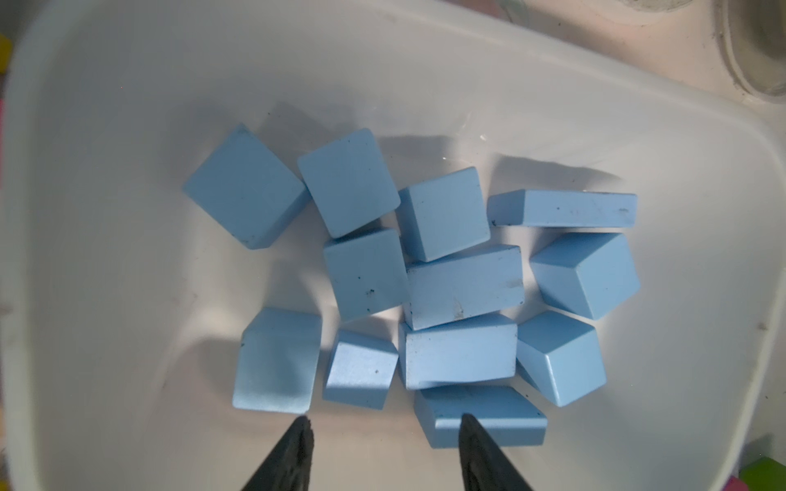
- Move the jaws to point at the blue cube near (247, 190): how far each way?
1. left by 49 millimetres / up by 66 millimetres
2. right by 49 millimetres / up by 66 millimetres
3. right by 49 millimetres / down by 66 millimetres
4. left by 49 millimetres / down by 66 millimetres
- 1
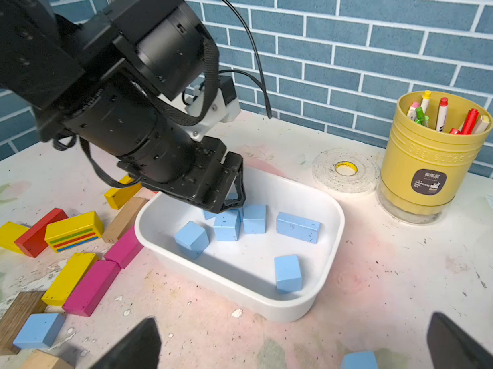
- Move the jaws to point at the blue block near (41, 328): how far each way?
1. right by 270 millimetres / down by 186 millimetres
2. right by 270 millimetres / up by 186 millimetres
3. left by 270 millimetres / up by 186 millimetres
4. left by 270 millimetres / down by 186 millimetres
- 4
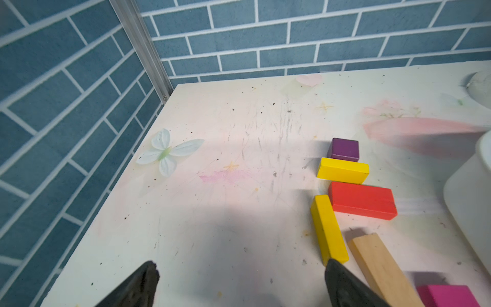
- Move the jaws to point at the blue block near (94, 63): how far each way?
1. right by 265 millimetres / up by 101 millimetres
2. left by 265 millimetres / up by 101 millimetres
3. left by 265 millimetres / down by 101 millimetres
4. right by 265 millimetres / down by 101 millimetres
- 2
